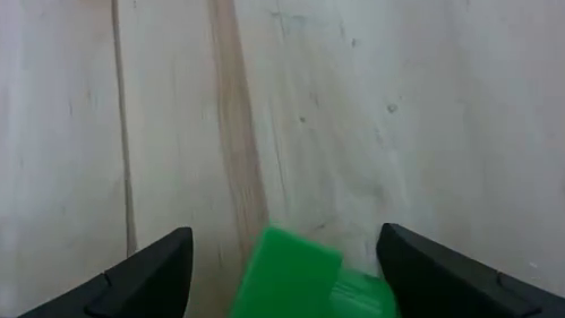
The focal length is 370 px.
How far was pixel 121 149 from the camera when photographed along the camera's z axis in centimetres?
11.3

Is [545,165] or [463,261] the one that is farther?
[545,165]

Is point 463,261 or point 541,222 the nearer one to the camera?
point 463,261

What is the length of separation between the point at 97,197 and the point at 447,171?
0.105m

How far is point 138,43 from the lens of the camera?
0.122 meters

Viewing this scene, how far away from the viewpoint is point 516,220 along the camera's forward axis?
0.104m

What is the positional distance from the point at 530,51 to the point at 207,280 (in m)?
0.117

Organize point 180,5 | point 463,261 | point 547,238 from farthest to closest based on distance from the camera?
point 180,5 → point 547,238 → point 463,261

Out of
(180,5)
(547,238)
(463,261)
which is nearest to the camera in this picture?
(463,261)

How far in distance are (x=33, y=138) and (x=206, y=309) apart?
80 mm

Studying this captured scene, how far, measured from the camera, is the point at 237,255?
0.104m

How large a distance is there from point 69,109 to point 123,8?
4.0 centimetres

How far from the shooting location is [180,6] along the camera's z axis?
12.4 centimetres

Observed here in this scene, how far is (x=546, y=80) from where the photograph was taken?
0.371ft

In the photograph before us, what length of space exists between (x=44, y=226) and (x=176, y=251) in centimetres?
5.3

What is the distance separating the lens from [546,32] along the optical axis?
117 mm

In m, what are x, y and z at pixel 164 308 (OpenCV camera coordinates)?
(-0.026, 0.033, 0.079)

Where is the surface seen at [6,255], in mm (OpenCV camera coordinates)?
(-86, 30, 106)

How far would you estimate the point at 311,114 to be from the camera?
113mm

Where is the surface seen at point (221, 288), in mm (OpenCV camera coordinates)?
(-18, 37, 102)

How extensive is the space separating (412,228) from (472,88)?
0.150 feet

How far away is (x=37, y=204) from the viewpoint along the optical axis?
110 mm
